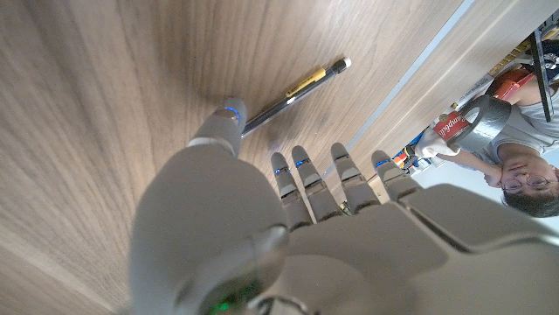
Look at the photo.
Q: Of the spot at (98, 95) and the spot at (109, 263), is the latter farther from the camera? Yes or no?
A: Yes.
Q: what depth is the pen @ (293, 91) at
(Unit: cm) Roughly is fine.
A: 15 centimeters, roughly.
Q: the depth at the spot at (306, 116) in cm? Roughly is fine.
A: I'd estimate 19 centimeters.
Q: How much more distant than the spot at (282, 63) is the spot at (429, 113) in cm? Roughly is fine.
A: Around 24 centimeters, I think.
